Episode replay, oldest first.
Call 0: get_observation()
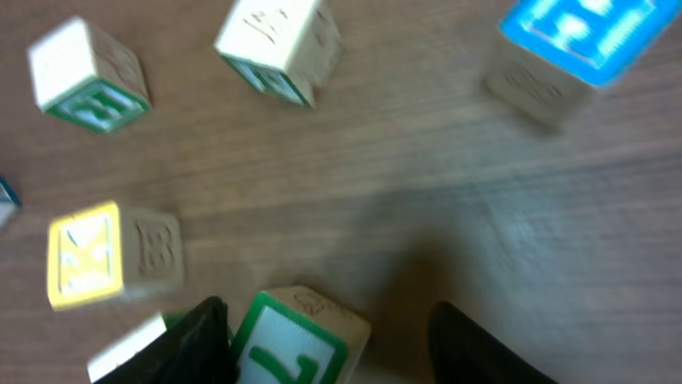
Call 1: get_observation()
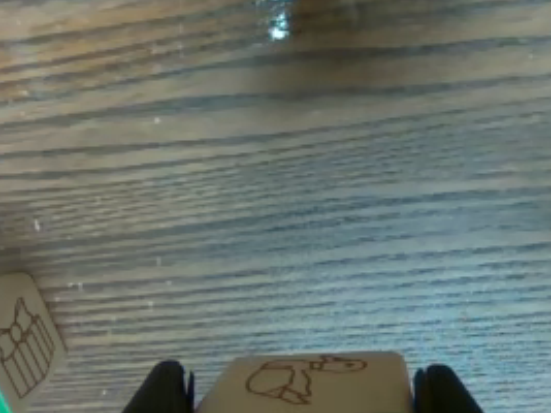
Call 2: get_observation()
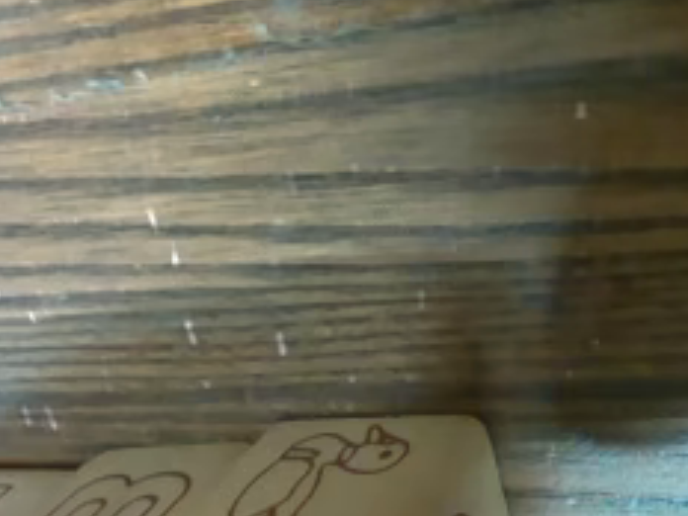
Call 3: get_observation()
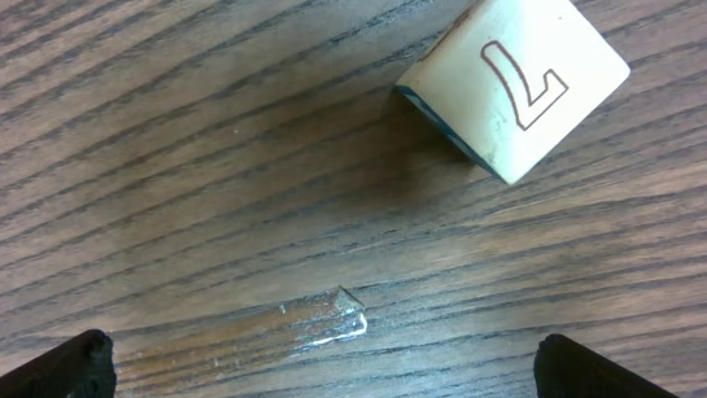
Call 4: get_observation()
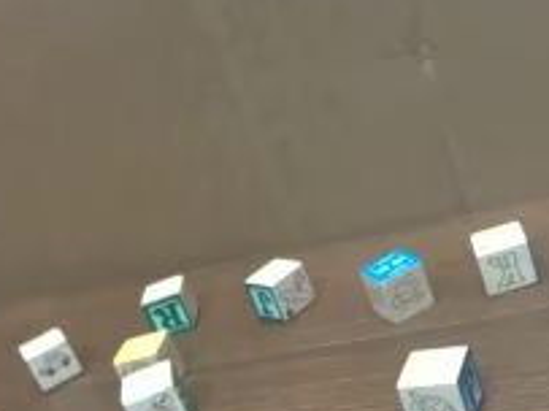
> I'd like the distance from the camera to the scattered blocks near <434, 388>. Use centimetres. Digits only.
40
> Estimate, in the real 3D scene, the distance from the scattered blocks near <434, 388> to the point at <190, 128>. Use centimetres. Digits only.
35
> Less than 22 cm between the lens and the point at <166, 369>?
No
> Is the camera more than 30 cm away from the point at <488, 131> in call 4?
Yes
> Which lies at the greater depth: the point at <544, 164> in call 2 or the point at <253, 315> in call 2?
point at <253, 315> in call 2
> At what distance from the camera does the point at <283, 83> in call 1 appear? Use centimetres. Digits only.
16
